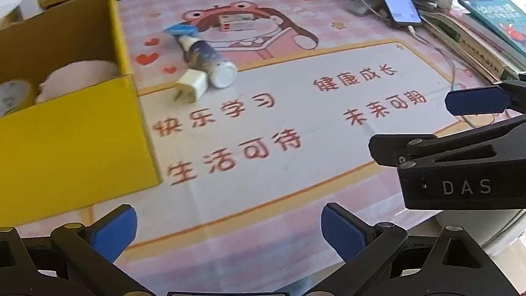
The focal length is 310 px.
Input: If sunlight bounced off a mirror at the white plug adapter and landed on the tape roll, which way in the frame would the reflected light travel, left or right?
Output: left
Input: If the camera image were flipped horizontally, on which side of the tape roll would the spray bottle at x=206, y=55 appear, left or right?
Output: left
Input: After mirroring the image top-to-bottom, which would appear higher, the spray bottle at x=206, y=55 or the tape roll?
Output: the tape roll
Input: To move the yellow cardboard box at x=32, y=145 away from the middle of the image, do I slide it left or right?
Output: left
